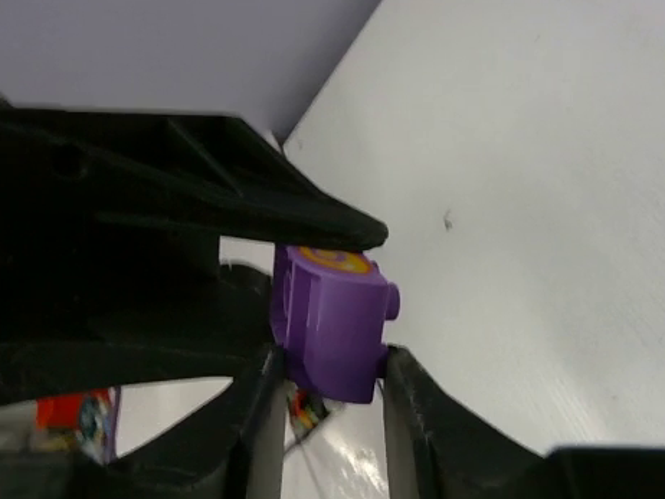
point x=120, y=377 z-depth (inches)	6
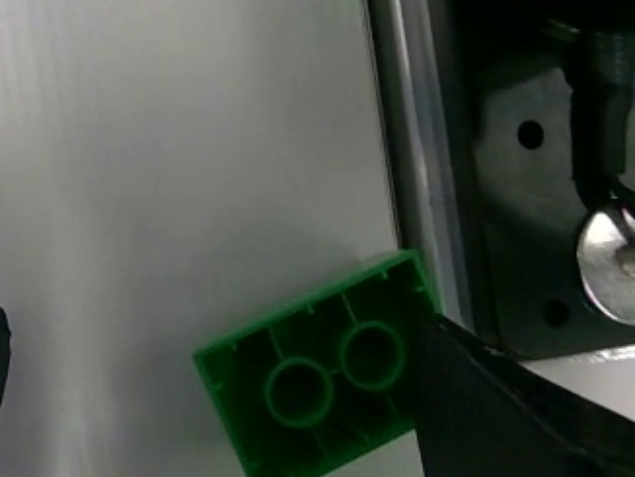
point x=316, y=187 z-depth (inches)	7
